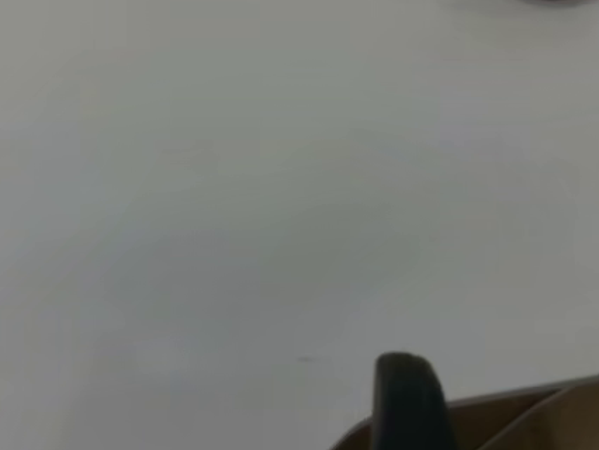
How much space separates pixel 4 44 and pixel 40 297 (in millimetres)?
178

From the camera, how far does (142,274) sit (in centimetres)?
49.2

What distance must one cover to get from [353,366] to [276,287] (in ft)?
0.205

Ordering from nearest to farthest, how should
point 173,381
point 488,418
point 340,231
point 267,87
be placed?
point 173,381
point 340,231
point 267,87
point 488,418

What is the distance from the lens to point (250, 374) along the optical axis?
47.1 centimetres

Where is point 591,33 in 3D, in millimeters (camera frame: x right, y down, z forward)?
(192, -127, 579)

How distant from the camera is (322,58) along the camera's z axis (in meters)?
0.561

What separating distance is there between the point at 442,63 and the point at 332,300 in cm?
18.0

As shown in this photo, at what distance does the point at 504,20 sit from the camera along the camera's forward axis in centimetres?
58.0

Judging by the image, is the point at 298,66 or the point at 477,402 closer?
the point at 477,402

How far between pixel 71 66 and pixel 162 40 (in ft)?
0.201

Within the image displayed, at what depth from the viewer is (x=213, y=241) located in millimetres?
503

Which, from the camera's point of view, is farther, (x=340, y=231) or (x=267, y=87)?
(x=267, y=87)

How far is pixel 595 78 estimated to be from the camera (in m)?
0.565

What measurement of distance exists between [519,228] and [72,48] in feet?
0.993

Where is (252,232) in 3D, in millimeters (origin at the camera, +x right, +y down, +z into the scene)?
(-28, 5, 507)

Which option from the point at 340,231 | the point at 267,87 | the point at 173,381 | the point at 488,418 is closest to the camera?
the point at 173,381

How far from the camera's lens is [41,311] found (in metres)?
0.479

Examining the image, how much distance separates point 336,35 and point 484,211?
0.502ft

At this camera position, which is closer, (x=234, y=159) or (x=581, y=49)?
(x=234, y=159)

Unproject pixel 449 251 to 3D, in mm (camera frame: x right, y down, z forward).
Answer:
(88, 15, 509)

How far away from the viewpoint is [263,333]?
481 millimetres

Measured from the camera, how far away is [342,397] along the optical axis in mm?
469
